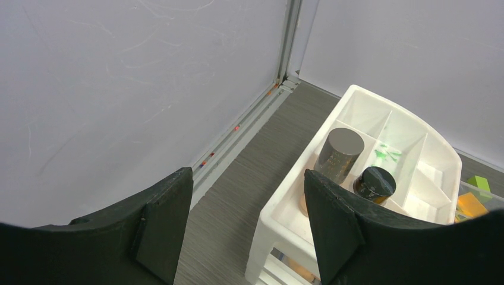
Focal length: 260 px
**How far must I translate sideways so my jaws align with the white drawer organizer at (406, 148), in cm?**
Right: 20.9 centimeters.

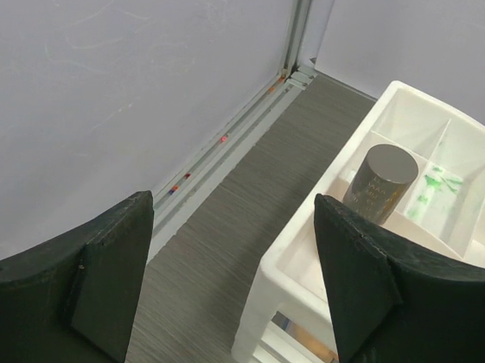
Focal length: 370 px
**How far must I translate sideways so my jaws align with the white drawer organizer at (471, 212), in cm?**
Right: 19.3 centimeters.

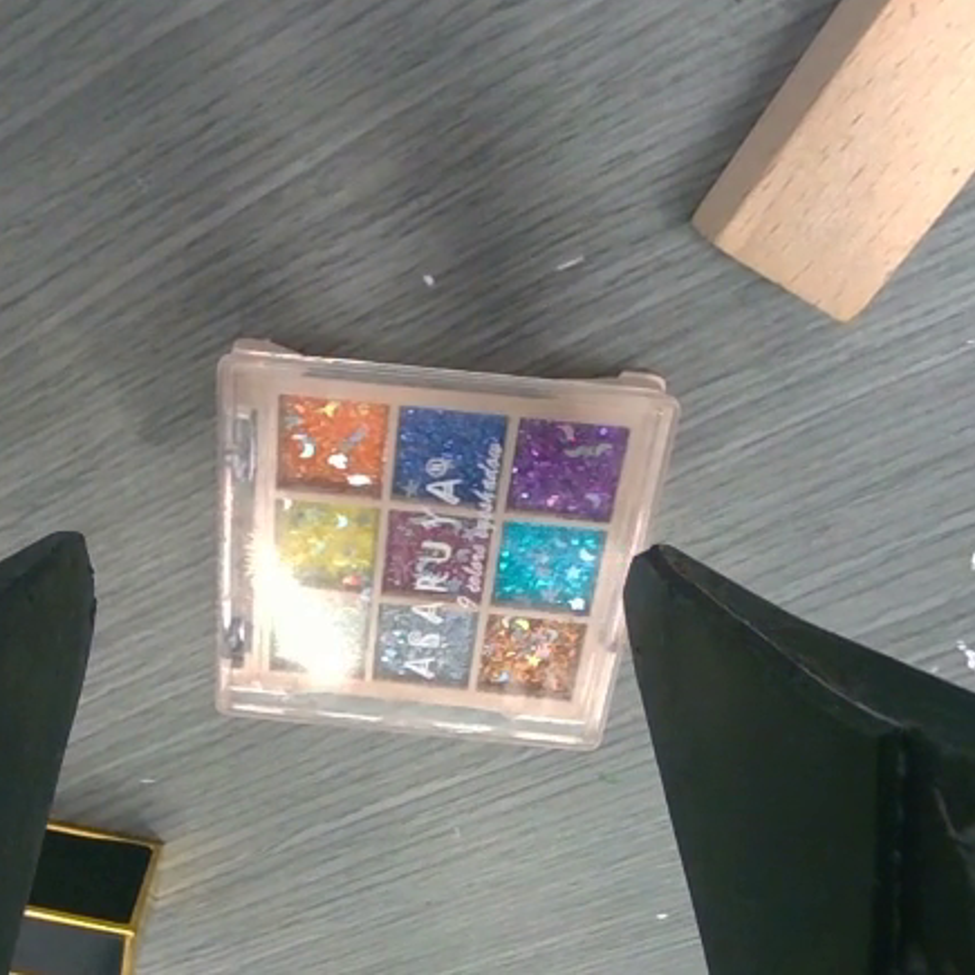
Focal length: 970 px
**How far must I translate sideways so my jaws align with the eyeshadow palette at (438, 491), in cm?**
Right: 1.3 centimeters.

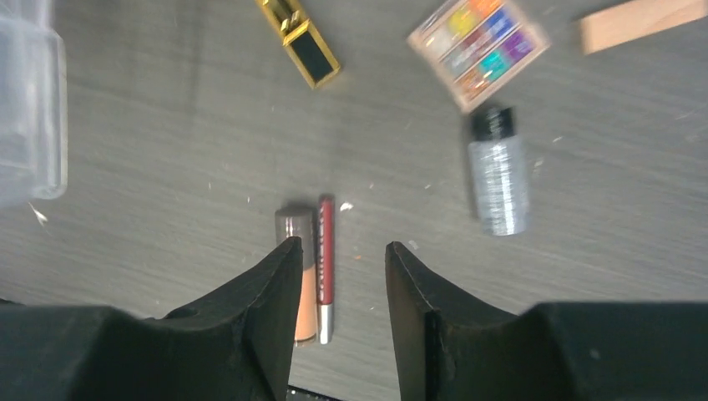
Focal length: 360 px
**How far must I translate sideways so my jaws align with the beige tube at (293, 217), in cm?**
Left: 4.0 centimeters.

